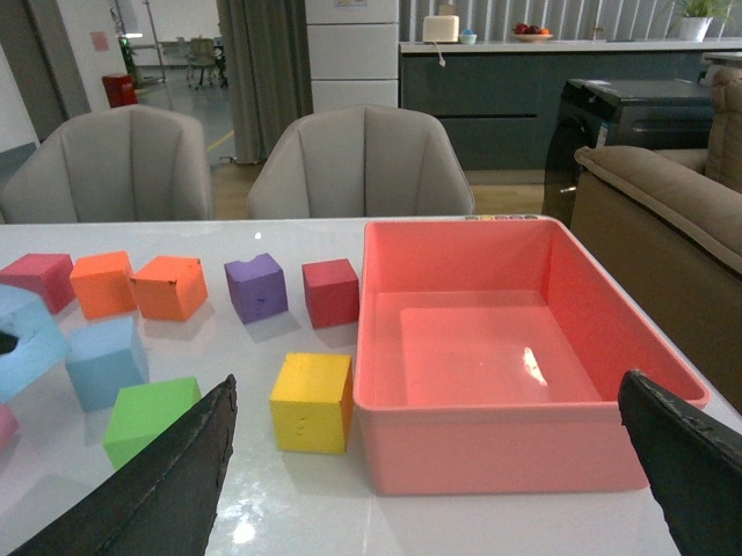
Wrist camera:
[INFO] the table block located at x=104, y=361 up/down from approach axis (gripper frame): Down: 21.2 cm
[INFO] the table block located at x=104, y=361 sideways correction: Left: 26.2 cm
